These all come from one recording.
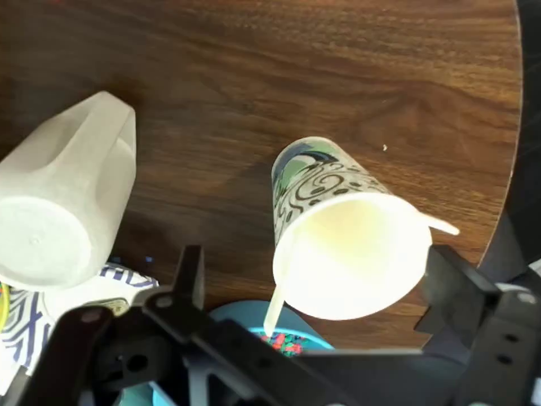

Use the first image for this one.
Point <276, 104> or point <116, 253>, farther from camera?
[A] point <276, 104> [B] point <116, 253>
[B]
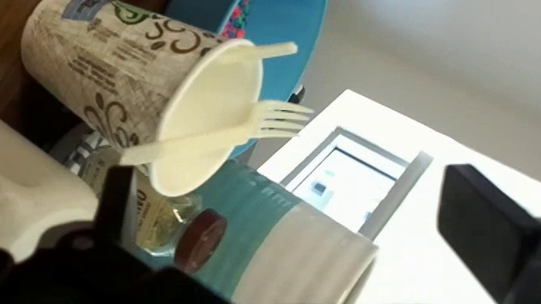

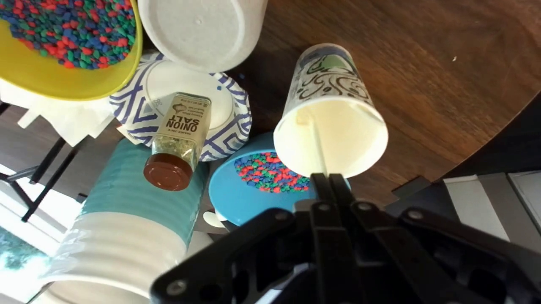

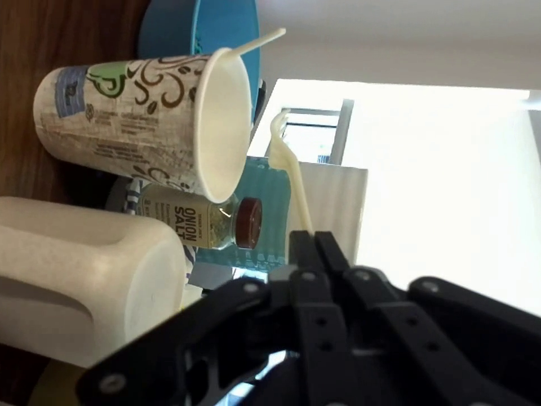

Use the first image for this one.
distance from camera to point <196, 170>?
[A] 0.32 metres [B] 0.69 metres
[A]
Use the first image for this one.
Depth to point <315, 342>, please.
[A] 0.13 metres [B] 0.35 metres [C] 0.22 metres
[B]
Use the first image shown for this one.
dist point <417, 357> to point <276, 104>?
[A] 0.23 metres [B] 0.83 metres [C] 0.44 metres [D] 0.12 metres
[A]
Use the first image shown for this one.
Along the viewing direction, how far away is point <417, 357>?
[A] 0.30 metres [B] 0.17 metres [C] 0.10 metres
[C]
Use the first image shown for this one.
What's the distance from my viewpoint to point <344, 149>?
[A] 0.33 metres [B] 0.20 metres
[A]
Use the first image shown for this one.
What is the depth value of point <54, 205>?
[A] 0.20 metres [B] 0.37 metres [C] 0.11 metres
[A]
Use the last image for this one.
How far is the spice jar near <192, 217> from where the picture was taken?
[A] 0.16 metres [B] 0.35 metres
[B]
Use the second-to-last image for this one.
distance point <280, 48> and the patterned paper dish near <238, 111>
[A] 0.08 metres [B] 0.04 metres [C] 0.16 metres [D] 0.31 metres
[A]
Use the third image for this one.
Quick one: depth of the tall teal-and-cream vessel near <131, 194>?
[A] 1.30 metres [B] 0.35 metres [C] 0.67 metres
[B]
